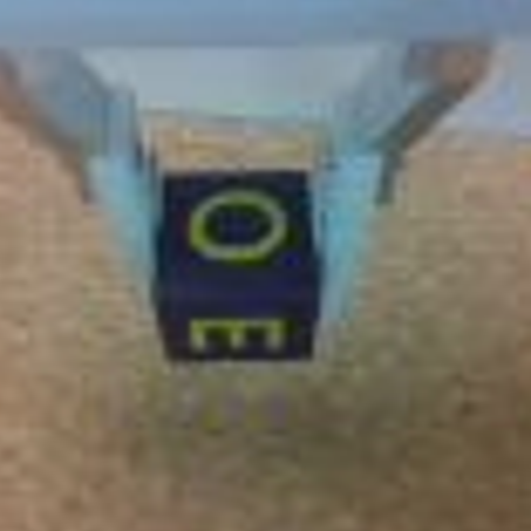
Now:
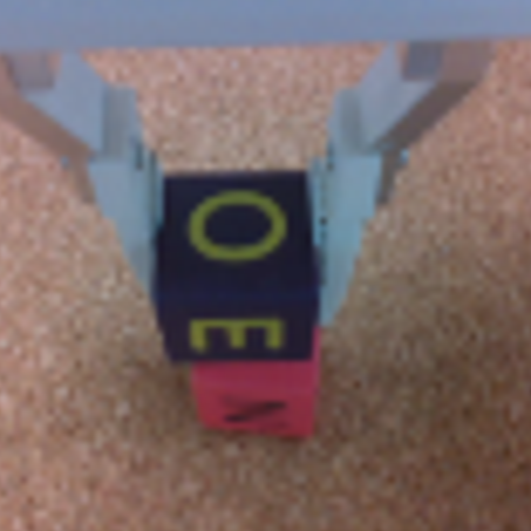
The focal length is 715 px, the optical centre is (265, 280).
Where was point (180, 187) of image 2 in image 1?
moved
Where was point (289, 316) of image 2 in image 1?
moved
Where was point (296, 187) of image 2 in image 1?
moved
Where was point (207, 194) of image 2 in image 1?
moved
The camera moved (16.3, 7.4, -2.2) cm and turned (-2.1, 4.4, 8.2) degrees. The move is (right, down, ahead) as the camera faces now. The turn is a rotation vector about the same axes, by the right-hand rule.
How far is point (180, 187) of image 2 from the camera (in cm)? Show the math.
Same point in image 1: it moved, so can't triangulate
Depth by eye ≈ 17.6 cm
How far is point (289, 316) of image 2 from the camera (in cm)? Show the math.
Same point in image 1: it moved, so can't triangulate
Depth by eye ≈ 16.5 cm
